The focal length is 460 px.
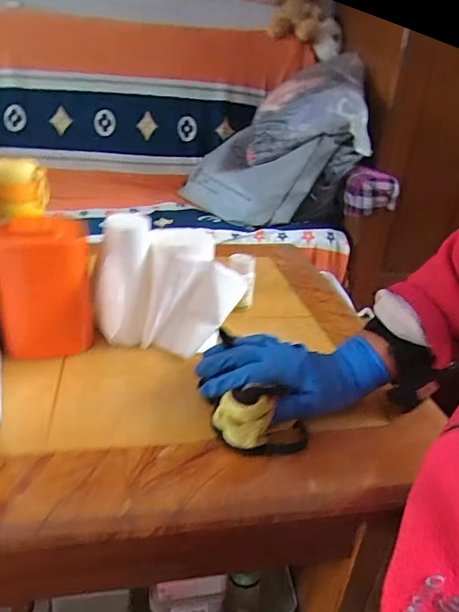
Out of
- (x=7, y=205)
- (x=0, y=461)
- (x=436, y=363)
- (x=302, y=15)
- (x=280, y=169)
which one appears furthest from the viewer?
(x=302, y=15)

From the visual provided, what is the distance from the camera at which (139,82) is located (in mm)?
1487

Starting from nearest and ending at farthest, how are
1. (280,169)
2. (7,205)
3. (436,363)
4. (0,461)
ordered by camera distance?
(0,461), (436,363), (7,205), (280,169)

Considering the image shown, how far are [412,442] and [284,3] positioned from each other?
141.6 centimetres

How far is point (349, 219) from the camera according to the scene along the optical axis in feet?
4.445

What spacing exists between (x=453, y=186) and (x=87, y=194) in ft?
3.787

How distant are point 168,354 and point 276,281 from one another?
11.11 inches

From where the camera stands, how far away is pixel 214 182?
137.7 centimetres

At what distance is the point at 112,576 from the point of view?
42.4 centimetres

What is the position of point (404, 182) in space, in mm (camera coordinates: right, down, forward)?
(532, -374, 1388)

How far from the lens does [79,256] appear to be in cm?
50.3

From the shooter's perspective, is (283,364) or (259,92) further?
(259,92)

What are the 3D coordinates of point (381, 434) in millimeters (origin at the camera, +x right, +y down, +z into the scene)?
(157, 132, 470)

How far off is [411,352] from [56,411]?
36.4cm

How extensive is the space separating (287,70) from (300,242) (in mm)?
647

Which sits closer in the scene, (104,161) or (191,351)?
(191,351)

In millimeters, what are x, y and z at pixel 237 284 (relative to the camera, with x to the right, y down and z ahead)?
(11, -27, 579)

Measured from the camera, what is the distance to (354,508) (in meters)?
0.414

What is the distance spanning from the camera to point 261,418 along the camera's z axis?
1.418ft

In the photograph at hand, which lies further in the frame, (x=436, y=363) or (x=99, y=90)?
(x=99, y=90)

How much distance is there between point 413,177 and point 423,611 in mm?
1391

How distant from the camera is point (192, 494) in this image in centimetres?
39.1

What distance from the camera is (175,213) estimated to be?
1.372m
